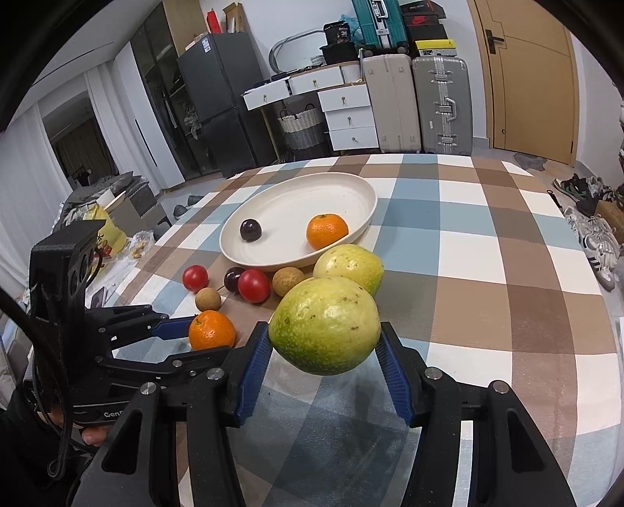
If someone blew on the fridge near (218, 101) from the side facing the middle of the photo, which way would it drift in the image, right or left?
left

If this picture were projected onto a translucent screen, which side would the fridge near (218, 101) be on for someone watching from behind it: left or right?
right

